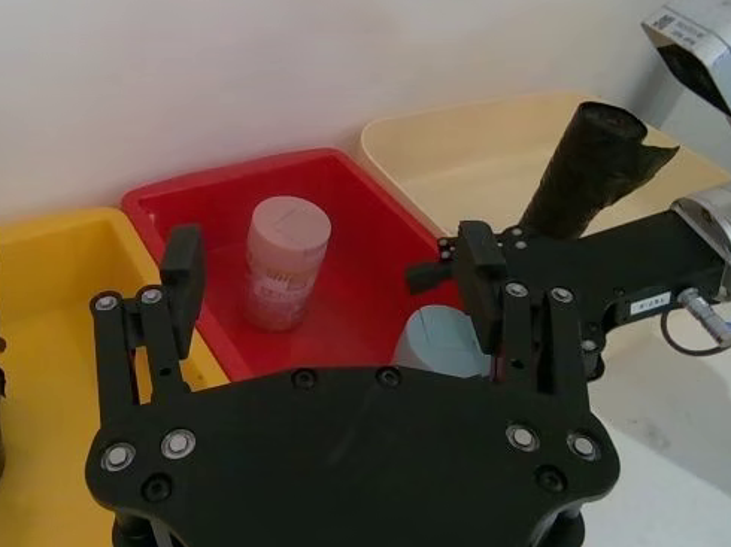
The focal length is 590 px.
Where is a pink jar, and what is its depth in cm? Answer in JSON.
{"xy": [290, 231], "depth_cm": 37.2}
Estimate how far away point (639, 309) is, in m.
0.259
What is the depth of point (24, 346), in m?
0.345
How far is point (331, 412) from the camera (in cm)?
10.8
